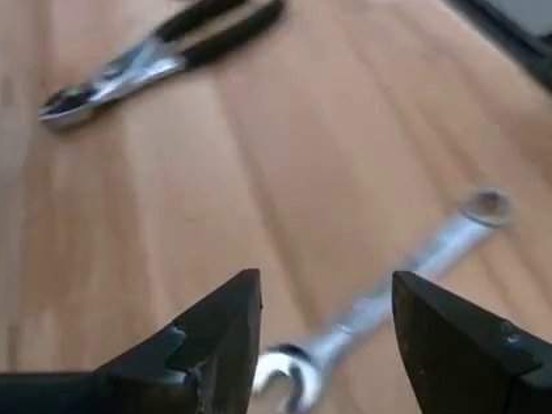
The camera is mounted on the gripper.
What lateral direction should the gripper take to retreat from the pliers seen at <151, 62>? Right.
The direction from the wrench seen at <303, 362> to the pliers seen at <151, 62> in the image: down or up? Up.
With the wrench seen at <303, 362> as the reference, is the pliers seen at <151, 62> to its left or right in the image? Left.
To reach the pliers seen at <151, 62>, which is stationary, would the wrench seen at <303, 362> move closer to the camera or farther from the camera? Farther.
